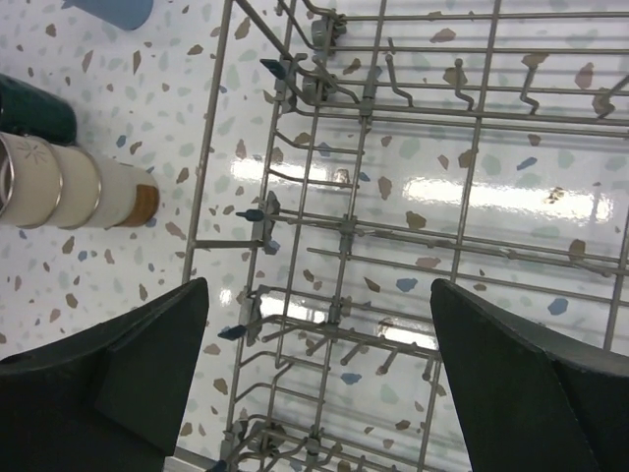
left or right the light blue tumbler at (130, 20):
Left
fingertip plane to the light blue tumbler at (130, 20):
37 cm
